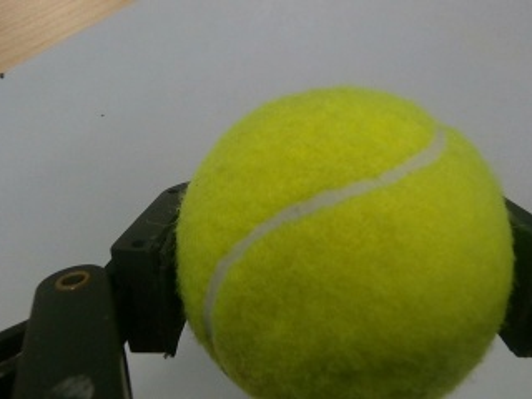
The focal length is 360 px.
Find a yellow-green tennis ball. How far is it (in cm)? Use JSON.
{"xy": [344, 245], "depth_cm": 5.5}
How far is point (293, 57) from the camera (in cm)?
22.7
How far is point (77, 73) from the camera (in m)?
0.20
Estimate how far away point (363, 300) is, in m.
0.06
